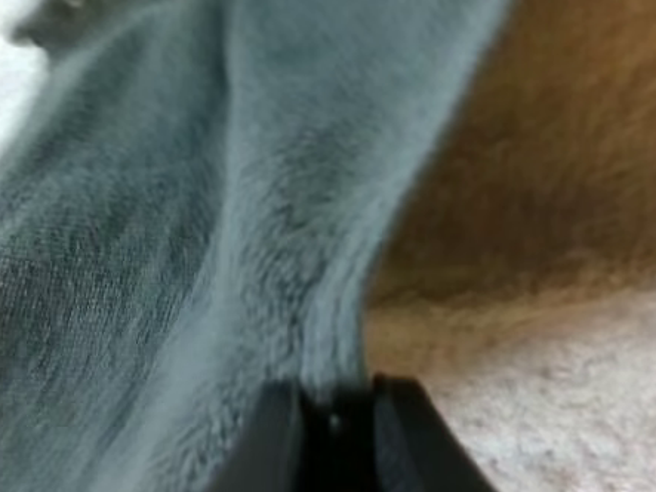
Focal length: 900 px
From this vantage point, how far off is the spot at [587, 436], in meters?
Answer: 0.243
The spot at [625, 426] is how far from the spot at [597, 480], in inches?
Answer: 0.7
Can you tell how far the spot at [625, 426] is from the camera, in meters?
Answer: 0.236
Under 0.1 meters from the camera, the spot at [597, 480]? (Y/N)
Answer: N
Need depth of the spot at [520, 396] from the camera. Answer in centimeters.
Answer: 25.3
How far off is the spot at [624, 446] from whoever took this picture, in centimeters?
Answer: 23.7
